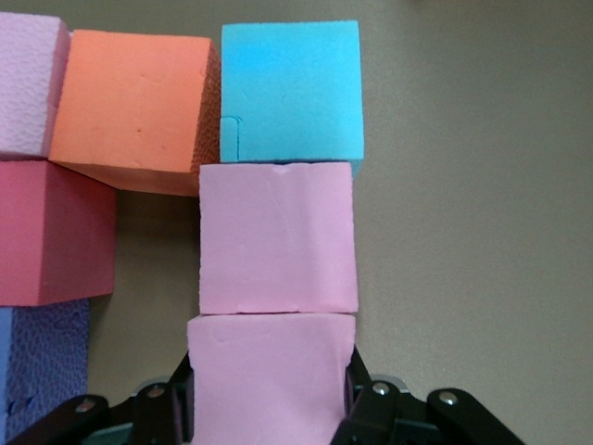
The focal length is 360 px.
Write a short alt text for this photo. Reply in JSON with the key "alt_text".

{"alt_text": "Colorful foam blocks on a plain grey surface, with black gripper fingers at the bottom edge"}

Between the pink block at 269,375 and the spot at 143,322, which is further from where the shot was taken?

spot at 143,322

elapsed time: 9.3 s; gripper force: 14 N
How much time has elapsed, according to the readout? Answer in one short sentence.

The elapsed time is 9.3 s.

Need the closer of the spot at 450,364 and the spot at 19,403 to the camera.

spot at 19,403

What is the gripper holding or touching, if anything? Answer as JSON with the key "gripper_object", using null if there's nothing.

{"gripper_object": "light pink block"}

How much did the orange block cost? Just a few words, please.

Can't tell from the photo.

